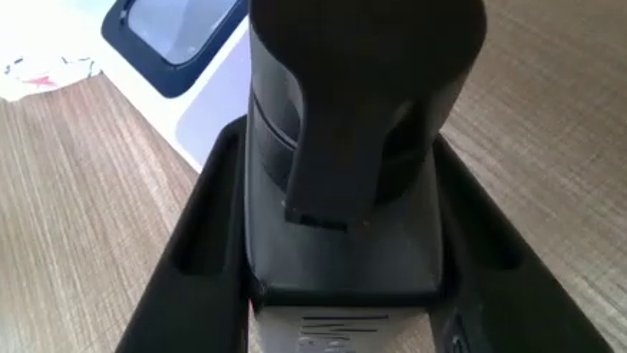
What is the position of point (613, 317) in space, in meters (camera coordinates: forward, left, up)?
(0.149, -0.090, -0.042)

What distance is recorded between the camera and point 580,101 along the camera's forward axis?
18.1 centimetres

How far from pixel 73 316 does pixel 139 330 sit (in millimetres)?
184

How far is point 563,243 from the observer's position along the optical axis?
0.534 feet

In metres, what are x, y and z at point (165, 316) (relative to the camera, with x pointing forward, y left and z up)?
(0.074, 0.023, -0.022)

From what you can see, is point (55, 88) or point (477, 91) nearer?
point (477, 91)

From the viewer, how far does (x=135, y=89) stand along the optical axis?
0.194 m

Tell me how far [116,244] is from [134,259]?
16 mm

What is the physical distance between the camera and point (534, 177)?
176 millimetres

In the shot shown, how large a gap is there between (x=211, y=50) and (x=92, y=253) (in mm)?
131

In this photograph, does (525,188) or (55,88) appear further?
(55,88)

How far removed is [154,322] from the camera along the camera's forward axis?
73 millimetres

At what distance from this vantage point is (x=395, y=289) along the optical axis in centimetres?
8.2

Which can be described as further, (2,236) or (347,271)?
(2,236)

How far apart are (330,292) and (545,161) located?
12.8cm

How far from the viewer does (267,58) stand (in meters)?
0.067

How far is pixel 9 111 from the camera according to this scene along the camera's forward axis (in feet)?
1.079

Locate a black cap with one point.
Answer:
(366, 71)
